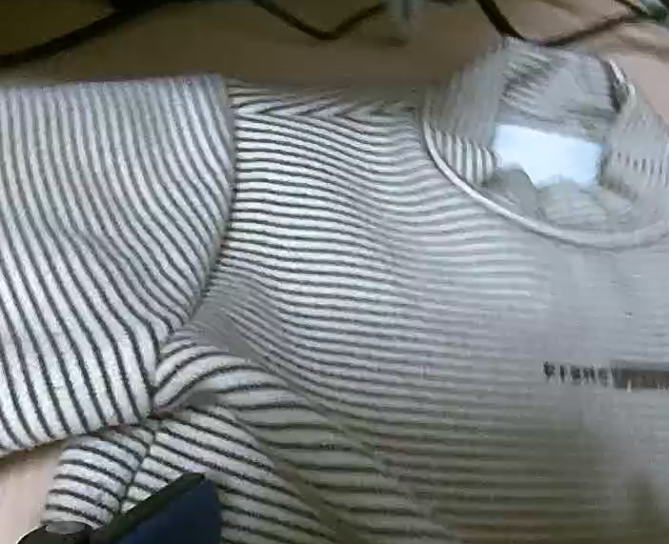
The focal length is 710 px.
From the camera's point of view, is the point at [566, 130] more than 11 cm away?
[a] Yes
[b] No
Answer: [a] Yes
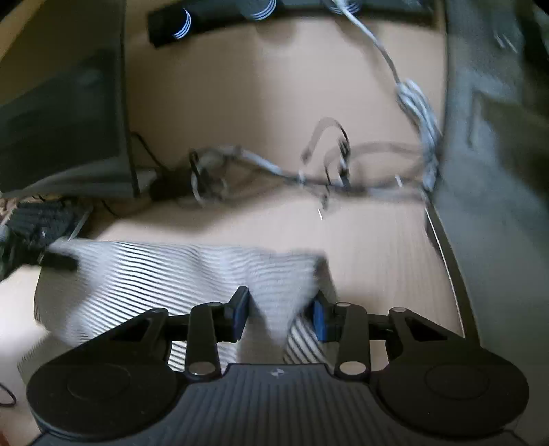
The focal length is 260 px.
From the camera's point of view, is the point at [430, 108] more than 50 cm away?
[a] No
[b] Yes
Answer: [a] No
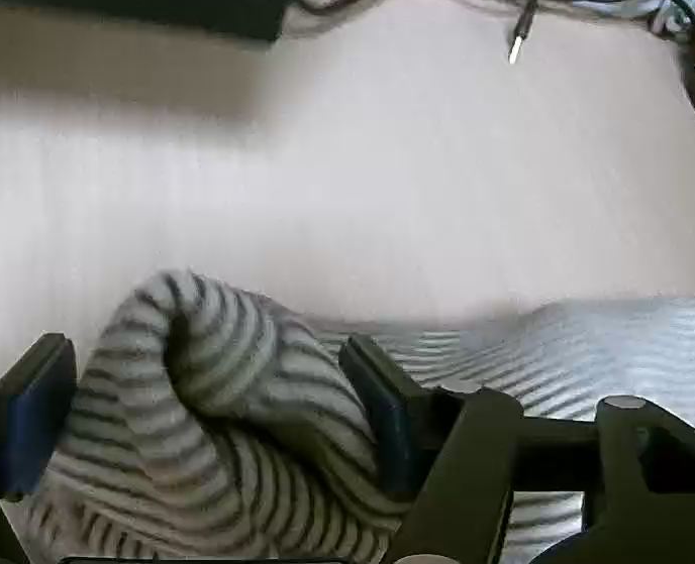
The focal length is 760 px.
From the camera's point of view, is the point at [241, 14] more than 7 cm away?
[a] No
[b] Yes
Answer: [b] Yes
